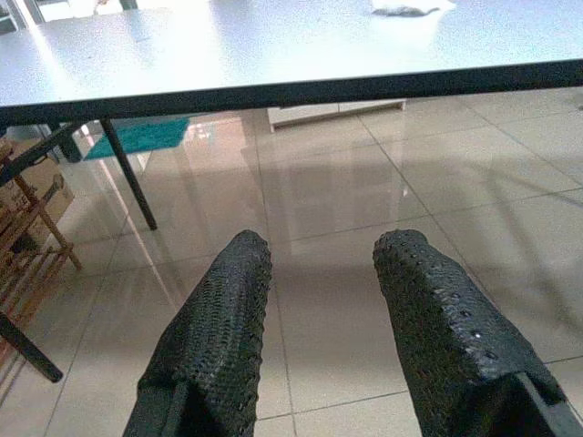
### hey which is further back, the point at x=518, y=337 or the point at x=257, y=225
point at x=257, y=225

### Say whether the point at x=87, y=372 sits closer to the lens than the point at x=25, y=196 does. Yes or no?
yes

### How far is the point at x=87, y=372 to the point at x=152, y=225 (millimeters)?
474

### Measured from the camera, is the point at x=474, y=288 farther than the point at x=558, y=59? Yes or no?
no

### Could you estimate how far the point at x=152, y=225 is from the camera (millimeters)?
1193

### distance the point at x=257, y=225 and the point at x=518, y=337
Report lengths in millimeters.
1111

